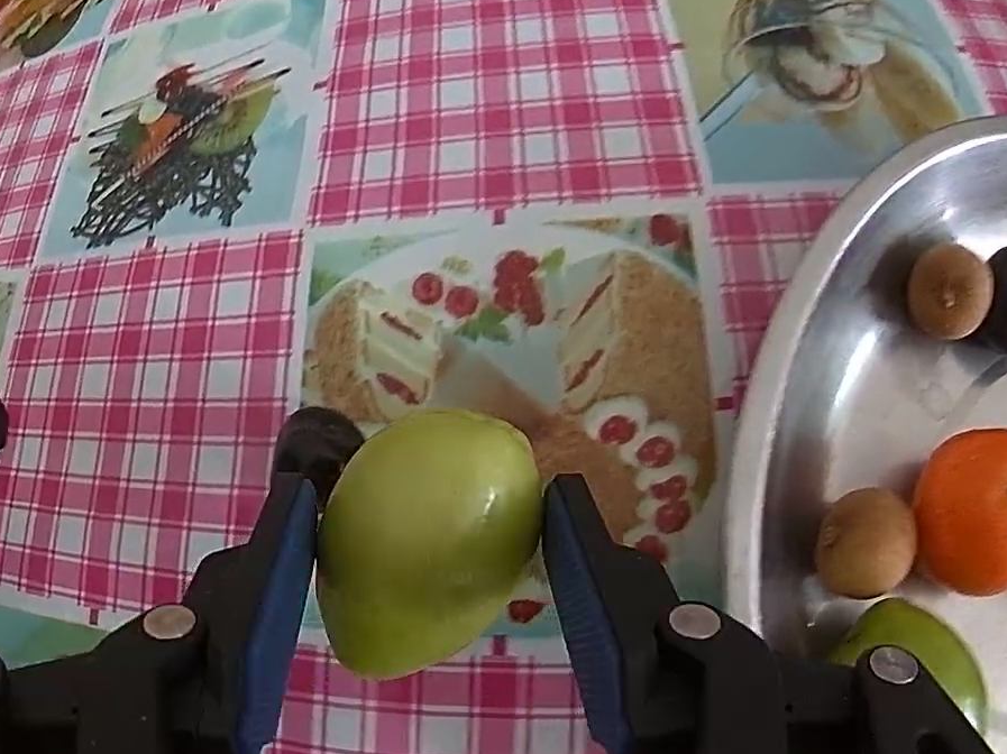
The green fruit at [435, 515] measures 4 cm across.
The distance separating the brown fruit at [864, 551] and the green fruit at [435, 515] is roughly 10 cm.
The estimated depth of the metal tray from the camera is 15 cm.
